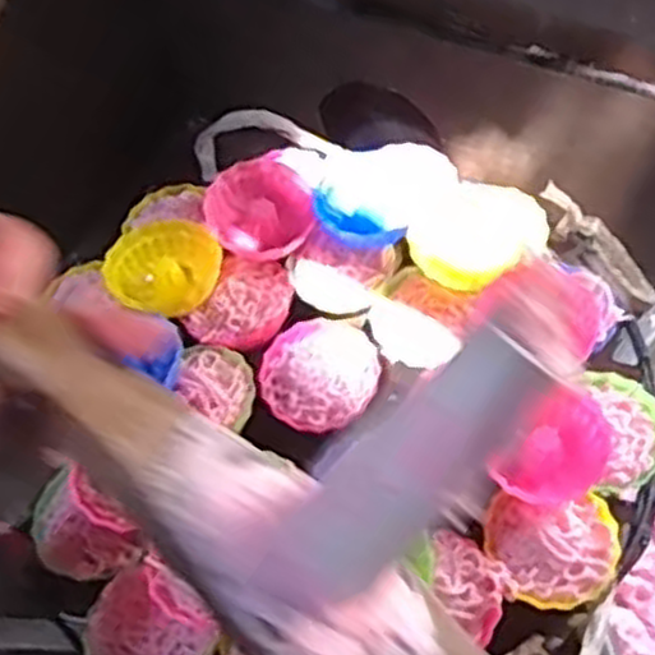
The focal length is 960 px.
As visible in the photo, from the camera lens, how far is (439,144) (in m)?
0.81

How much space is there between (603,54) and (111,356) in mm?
611

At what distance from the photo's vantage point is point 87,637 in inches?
17.04

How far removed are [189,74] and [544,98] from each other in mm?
502

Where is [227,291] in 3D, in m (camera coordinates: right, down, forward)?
(-0.053, -0.020, 0.530)

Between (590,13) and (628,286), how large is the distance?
257mm

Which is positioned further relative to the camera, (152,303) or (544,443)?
(152,303)

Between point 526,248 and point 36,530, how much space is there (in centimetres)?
28.5

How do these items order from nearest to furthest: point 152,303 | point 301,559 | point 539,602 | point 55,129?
point 301,559
point 539,602
point 152,303
point 55,129

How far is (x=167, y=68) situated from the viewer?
106.2 centimetres

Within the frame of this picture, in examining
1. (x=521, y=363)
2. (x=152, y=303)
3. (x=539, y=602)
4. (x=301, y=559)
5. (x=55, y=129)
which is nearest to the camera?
(x=521, y=363)

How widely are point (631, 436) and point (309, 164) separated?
0.821 feet

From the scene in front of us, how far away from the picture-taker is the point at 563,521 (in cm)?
42.9

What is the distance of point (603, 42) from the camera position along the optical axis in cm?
74.7

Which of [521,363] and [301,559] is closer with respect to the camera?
[521,363]

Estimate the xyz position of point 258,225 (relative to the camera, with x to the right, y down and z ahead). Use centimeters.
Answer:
(-3.8, -5.8, 54.7)

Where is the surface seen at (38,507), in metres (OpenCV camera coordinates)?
(-0.135, 0.084, 0.474)

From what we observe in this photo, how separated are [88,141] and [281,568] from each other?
2.974ft

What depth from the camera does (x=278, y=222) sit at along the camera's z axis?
1.785ft

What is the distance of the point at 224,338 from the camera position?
52.1 cm

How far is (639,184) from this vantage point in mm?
705

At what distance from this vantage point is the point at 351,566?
234mm
